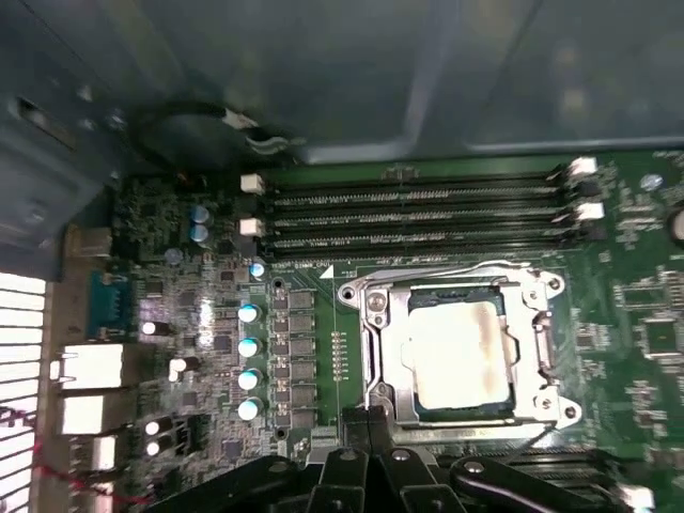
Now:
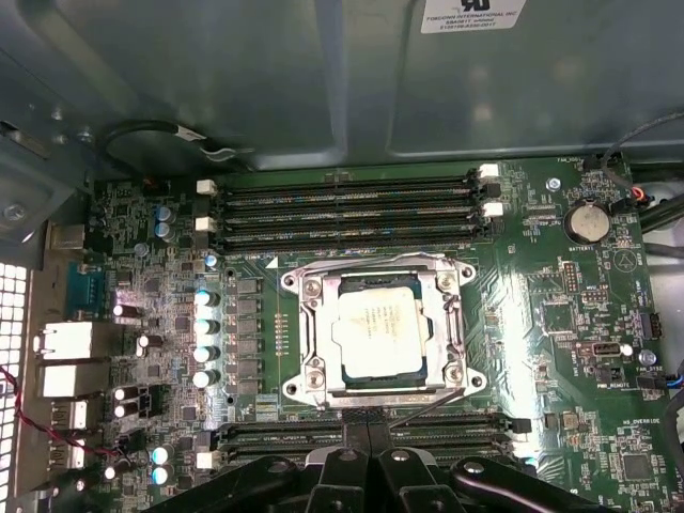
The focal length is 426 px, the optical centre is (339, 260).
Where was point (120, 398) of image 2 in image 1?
[152, 432]
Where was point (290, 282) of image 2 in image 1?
[347, 295]
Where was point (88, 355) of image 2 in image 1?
[118, 384]
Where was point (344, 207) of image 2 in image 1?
[410, 208]
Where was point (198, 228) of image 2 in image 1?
[243, 231]
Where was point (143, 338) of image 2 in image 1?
[179, 360]
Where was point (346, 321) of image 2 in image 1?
[418, 341]
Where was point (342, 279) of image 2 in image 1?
[412, 292]
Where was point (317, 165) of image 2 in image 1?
[378, 159]
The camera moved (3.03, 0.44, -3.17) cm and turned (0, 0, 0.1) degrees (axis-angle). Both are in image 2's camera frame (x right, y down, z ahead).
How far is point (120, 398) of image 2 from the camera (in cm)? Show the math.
Same point in image 1: (152, 432)
Lens distortion: small
Without the rotation = (152, 432) rotated by (0, 0, -0.1) degrees = (152, 432)
Shift in y = 432 - 398 = 34 px
Pixels from centre = 432 - 260 = 172 px
Depth = (focal length * move down - pixels from centre * move ahead) / shift = (426 * 0.44 - 172 * (-3.17)) / 34 = (187.44 - (-545.24)) / 34 = 732.68 / 34 = 21.5 cm
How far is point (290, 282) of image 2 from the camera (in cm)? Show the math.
Same point in image 1: (347, 295)
Lens distortion: small
Without the rotation = (347, 295) rotated by (0, 0, -0.1) degrees = (347, 295)
Shift in x = 347 - 290 = 57 px
Pixels from centre = 347 - 339 = 8 px
Depth = (focal length * move right - pixels from centre * move ahead) / shift = (426 * 3.03 - 8 * (-3.17)) / 57 = (1290.78 - (-25.36)) / 57 = 1316.14 / 57 = 23.1 cm
